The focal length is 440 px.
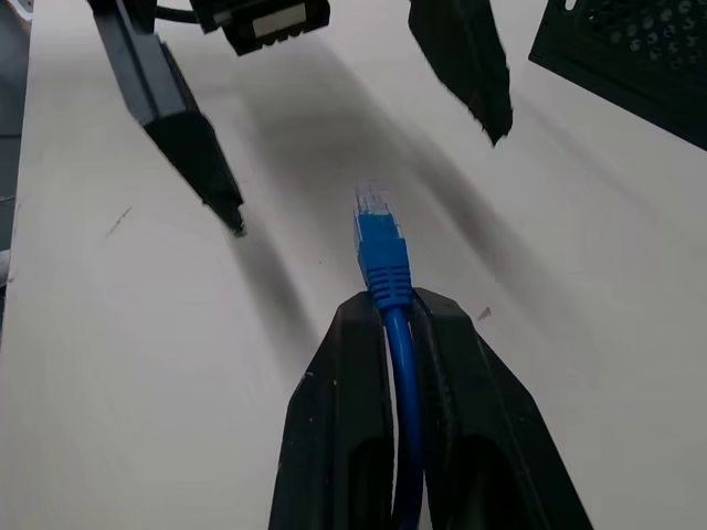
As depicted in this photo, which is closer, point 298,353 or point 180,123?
point 180,123

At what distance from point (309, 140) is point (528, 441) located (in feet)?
0.56

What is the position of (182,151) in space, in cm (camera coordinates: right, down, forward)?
(-3.8, -2.6, 10.0)

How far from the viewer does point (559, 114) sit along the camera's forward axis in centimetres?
22.2

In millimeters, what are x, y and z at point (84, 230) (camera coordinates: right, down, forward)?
(-105, -14, 172)

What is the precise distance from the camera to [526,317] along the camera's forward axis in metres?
0.15

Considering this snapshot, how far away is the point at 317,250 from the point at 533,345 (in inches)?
3.31

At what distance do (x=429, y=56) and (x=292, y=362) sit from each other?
0.11 metres

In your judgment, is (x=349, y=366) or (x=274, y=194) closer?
(x=349, y=366)

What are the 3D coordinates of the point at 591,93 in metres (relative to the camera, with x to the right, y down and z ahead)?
(0.131, -0.093, 0.233)

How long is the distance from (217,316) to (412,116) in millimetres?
137

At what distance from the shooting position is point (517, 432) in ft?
0.20

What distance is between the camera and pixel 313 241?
0.17m

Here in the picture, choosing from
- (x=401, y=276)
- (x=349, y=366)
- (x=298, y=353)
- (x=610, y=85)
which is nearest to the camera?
(x=349, y=366)

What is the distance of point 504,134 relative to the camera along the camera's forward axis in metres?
0.12

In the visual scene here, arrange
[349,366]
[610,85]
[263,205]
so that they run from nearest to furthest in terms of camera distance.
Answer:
[349,366]
[263,205]
[610,85]

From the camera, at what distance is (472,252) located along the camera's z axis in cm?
17.0

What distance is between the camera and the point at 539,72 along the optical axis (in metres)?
0.24

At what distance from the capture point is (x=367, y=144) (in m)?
0.20

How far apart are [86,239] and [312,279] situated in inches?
3.58

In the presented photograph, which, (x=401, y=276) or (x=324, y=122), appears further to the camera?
(x=324, y=122)

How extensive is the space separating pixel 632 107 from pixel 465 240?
13.1 centimetres

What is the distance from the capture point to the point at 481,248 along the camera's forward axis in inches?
6.73
